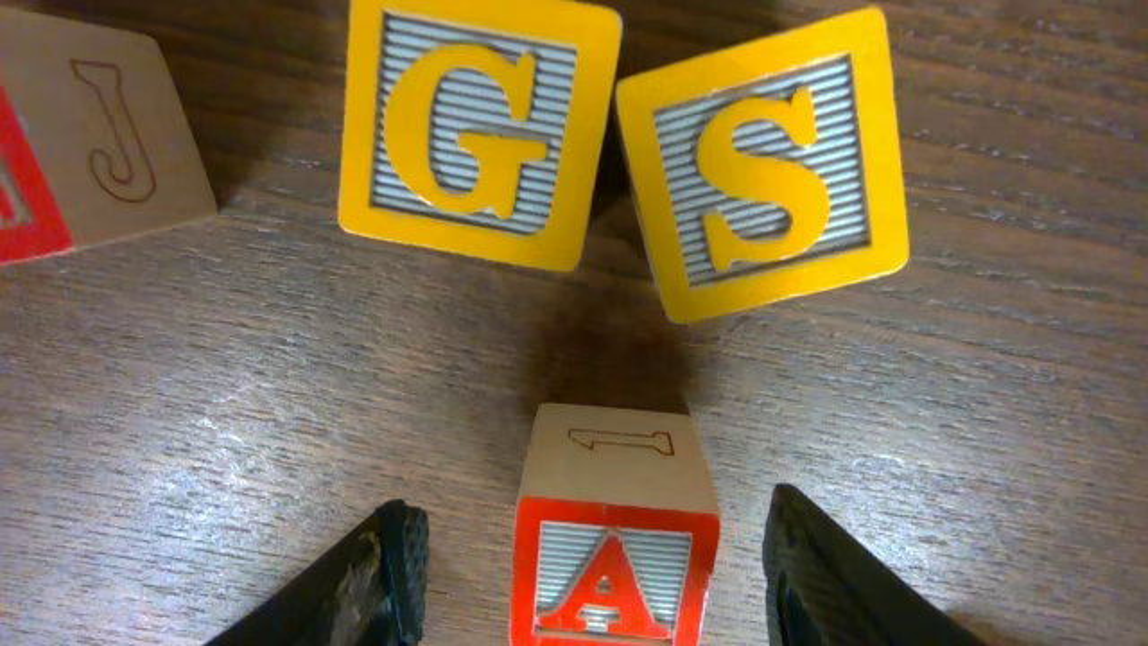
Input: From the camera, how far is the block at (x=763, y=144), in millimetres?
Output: 66
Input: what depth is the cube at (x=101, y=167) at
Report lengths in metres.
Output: 0.083
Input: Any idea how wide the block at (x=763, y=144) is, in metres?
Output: 0.030
